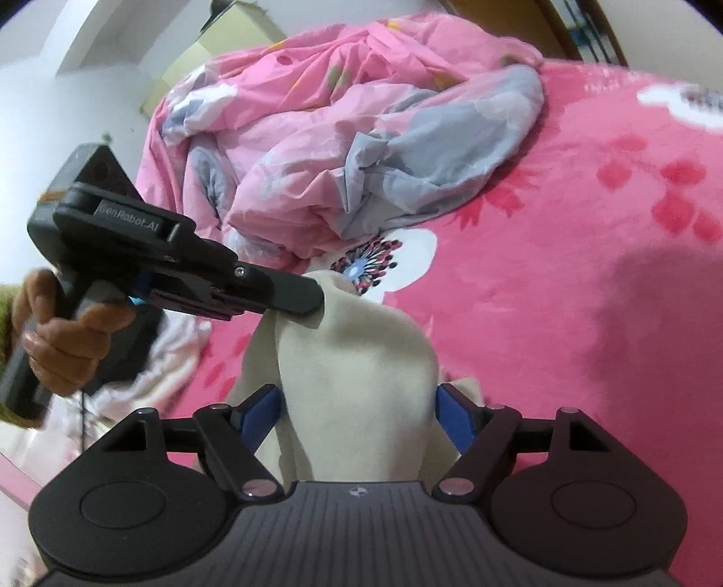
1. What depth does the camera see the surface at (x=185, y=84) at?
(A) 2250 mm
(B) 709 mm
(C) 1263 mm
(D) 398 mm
(B) 709 mm
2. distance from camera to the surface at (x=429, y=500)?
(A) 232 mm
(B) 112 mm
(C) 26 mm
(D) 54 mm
(D) 54 mm
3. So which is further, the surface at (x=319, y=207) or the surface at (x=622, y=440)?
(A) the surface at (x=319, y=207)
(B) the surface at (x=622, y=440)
(A) the surface at (x=319, y=207)
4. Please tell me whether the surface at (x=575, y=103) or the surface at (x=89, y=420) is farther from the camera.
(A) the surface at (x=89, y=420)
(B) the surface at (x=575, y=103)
(A) the surface at (x=89, y=420)
